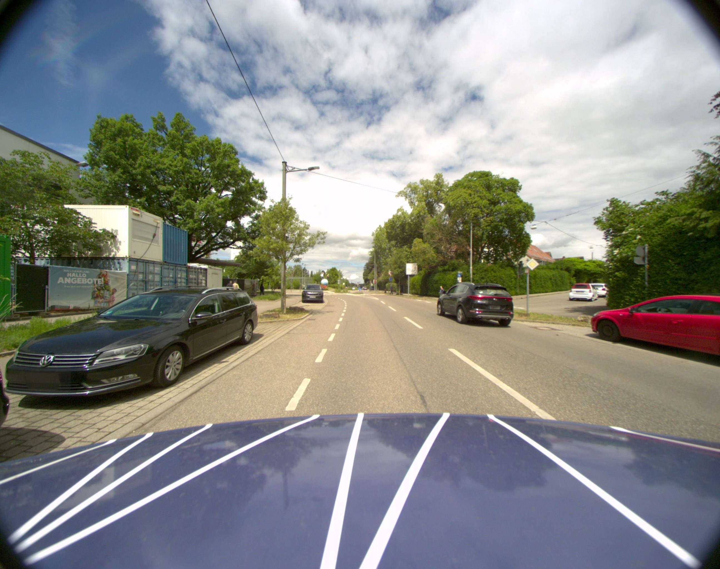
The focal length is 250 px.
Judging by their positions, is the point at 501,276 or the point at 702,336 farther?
the point at 501,276

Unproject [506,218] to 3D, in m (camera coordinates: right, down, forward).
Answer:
(15.98, -7.55, 27.86)

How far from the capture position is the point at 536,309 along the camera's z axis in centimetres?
1819

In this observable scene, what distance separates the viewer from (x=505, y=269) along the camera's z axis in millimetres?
29628

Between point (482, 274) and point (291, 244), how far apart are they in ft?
78.1

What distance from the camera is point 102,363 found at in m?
3.11

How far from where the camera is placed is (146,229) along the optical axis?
14866mm

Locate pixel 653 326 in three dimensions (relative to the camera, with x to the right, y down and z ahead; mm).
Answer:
(6935, 932, 5999)

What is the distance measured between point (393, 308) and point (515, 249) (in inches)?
815

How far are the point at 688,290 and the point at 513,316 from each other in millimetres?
6483

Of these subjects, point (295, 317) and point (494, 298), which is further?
point (295, 317)

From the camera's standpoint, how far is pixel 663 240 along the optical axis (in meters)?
9.67

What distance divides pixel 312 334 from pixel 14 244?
1210 centimetres

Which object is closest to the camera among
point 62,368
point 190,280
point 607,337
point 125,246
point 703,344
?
point 62,368

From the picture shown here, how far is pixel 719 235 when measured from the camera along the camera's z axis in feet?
26.9

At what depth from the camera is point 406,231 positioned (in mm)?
48859

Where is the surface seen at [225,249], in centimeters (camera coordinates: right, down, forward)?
(-1519, -417, 2820)

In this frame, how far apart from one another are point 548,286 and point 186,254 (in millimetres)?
43914

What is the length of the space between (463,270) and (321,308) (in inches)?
734

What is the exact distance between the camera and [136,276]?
1423 centimetres

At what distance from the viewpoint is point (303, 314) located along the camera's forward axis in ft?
44.5

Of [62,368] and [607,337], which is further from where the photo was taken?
[607,337]

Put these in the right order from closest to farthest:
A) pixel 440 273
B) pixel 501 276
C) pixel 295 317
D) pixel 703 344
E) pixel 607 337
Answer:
pixel 703 344 < pixel 607 337 < pixel 295 317 < pixel 501 276 < pixel 440 273
